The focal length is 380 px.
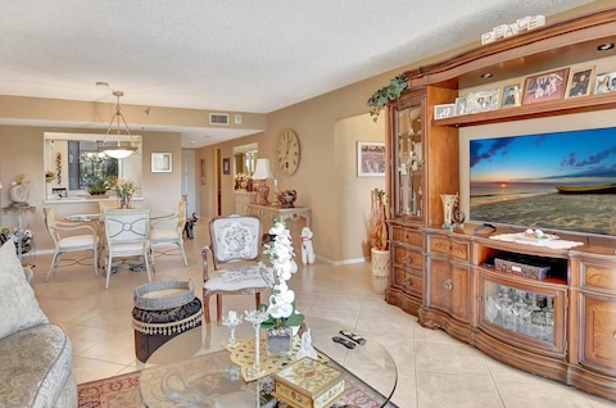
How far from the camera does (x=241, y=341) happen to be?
203 cm

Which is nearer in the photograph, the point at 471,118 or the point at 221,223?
the point at 471,118

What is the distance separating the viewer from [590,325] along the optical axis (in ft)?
7.84

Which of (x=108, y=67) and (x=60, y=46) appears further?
(x=108, y=67)

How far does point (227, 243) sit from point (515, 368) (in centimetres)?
245

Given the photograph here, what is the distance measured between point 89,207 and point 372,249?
204 inches

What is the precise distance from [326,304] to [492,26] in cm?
288

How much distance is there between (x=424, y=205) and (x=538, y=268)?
1.08 metres

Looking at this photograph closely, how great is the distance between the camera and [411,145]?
145 inches

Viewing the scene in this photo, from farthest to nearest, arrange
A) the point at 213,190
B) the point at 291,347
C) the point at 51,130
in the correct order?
the point at 213,190, the point at 51,130, the point at 291,347

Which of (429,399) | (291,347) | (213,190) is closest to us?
(291,347)

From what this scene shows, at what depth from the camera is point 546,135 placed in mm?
2811

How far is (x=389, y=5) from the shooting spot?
2.52 m

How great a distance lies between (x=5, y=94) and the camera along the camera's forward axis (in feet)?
16.4

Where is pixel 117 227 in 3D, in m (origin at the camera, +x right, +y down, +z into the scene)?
(-2.32, 0.28, 4.58)

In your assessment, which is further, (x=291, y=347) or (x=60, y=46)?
(x=60, y=46)

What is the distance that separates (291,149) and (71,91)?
3280 mm

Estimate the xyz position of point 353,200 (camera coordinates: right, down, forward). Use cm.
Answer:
(65, -6, 554)

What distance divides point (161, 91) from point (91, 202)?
2.94 meters

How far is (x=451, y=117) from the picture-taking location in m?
3.18

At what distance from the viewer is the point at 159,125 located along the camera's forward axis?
6.07 metres

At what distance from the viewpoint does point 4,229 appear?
4610mm

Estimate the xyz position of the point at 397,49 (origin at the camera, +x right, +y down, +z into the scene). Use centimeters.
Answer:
(82, -144, 346)
